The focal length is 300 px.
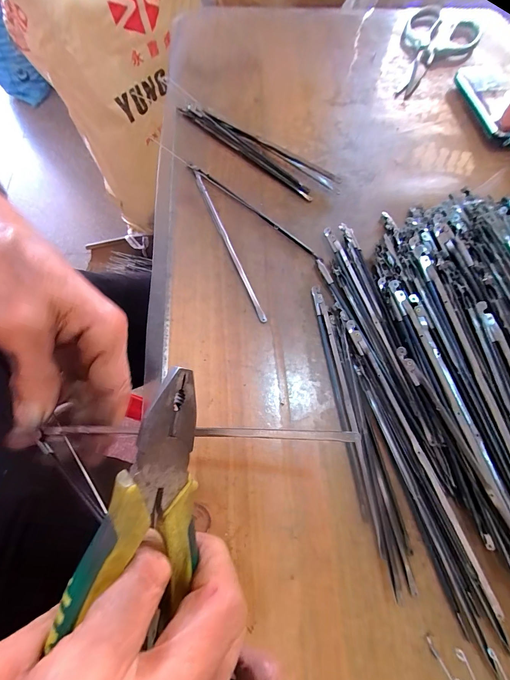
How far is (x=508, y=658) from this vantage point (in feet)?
0.525

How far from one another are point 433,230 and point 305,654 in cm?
29.3

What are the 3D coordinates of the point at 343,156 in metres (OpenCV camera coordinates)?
(0.094, -0.196, 0.327)

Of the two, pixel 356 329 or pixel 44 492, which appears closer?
pixel 356 329

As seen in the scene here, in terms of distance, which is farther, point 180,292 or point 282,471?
point 180,292

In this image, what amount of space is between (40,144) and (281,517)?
176.5 centimetres

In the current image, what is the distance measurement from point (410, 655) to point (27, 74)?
79.66 inches

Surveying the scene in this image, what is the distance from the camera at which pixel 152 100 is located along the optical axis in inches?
28.07

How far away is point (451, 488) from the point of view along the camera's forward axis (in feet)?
0.627

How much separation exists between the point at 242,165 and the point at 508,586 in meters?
0.395

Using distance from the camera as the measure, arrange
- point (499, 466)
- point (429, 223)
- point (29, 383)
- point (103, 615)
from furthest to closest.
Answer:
1. point (429, 223)
2. point (499, 466)
3. point (29, 383)
4. point (103, 615)

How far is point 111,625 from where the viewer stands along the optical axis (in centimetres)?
9.2

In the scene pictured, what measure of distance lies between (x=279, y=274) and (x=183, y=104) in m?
0.237

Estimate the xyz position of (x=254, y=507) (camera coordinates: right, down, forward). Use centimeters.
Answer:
(-0.1, 10.7, 18.6)

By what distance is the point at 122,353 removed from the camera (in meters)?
0.176

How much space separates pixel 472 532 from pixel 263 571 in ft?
0.440

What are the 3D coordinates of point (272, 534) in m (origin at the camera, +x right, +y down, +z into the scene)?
(0.011, 0.120, 0.180)

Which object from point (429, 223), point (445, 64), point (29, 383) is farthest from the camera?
point (445, 64)

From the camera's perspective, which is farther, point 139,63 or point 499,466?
point 139,63

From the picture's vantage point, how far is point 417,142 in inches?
13.21

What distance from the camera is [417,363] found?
20.6cm

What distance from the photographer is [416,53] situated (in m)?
0.418

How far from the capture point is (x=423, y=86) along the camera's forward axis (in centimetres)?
39.2
